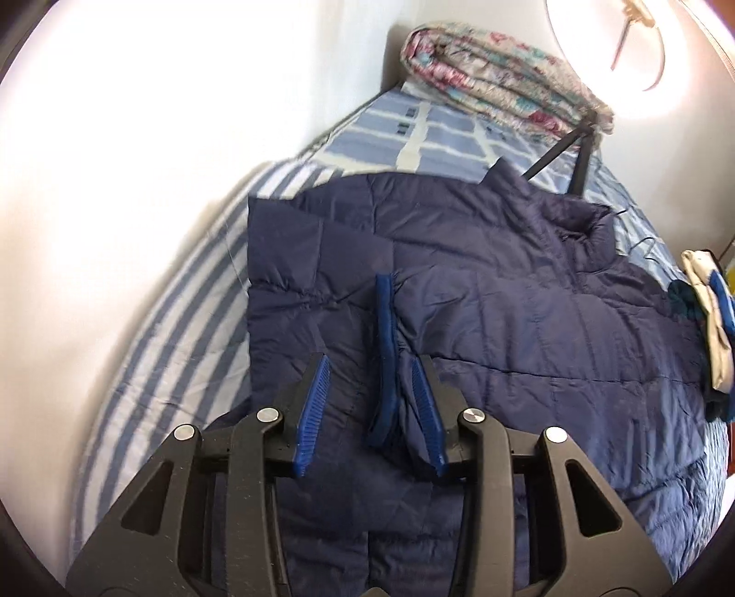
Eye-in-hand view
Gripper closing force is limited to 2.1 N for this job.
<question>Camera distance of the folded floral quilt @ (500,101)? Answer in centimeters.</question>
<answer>65.8 centimeters</answer>
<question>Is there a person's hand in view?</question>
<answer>No, no person's hand is visible.</answer>
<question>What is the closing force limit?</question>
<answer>2.1 N</answer>
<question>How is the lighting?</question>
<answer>Bright, with glare at the top right</answer>
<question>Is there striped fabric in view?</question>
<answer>Yes, there is blue and white striped fabric.</answer>
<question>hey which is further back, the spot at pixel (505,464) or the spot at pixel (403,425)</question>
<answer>the spot at pixel (403,425)</answer>
